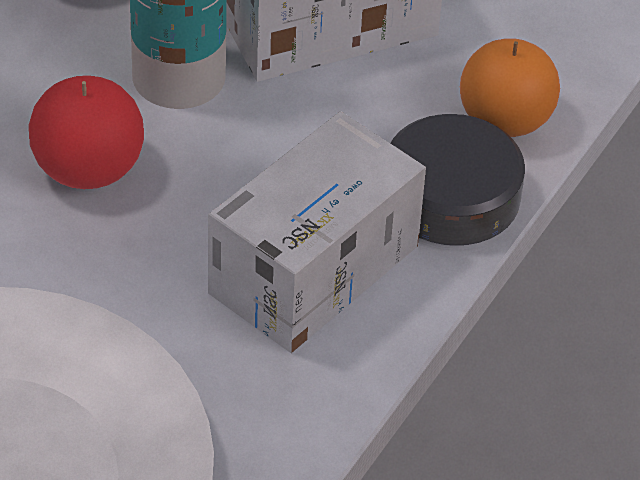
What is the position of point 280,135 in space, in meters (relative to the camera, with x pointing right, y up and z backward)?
(-0.025, 0.066, -1.530)

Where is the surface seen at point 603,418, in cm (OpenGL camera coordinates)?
(28.8, -18.1, -247.0)

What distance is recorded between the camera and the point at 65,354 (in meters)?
1.393

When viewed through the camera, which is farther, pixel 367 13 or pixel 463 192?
pixel 367 13

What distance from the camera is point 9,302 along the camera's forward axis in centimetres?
140.6

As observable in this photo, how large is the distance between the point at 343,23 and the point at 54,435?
35.2cm

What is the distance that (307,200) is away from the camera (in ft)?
4.583

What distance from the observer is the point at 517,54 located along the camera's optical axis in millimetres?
1503

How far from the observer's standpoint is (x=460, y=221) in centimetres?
145.2

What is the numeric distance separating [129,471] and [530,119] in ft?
1.145

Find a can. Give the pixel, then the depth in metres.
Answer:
(464,177), 1.464 metres

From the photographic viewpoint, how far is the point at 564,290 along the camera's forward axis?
2.581 m

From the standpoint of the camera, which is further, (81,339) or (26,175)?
(26,175)

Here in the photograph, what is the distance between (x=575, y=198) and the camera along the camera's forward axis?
267.0cm

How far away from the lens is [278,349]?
1.415 m

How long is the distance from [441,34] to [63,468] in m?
0.423

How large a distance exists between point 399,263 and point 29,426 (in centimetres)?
24.9

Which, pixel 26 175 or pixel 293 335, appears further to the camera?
pixel 26 175
